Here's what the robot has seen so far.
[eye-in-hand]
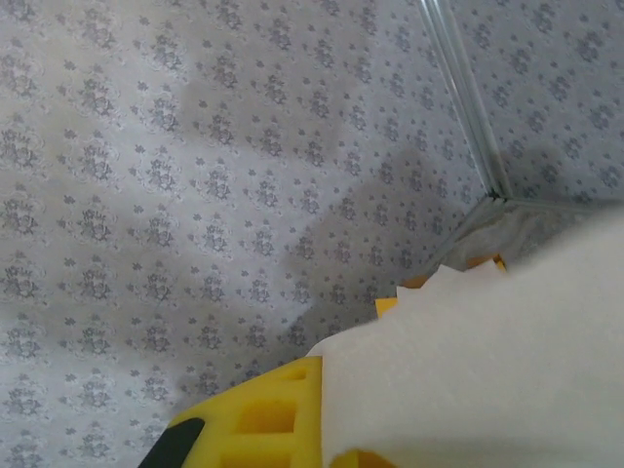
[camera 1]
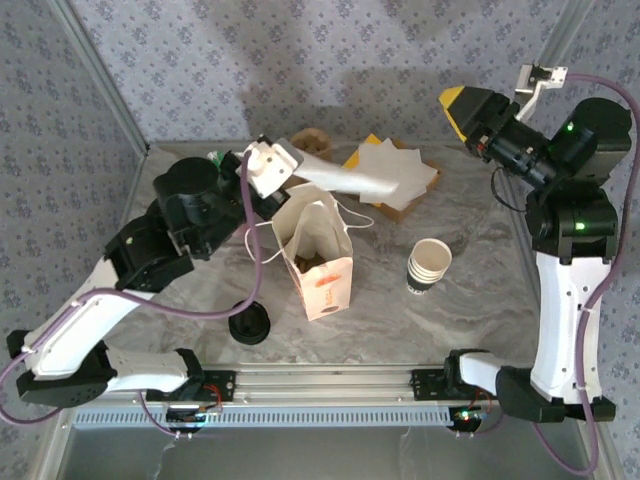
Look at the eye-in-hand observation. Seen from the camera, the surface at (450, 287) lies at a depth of 0.717 meters.
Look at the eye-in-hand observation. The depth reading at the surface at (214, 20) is 0.568 meters.
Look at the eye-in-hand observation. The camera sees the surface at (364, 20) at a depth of 0.695 meters.
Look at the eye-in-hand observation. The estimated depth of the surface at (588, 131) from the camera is 0.706 meters.
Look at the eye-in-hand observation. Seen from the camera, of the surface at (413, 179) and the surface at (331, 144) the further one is the surface at (413, 179).
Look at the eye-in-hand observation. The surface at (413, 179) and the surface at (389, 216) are 0.100 meters apart.
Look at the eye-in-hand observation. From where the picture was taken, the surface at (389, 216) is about 0.814 meters away.
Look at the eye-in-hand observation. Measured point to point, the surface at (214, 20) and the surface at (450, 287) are 0.601 meters apart.
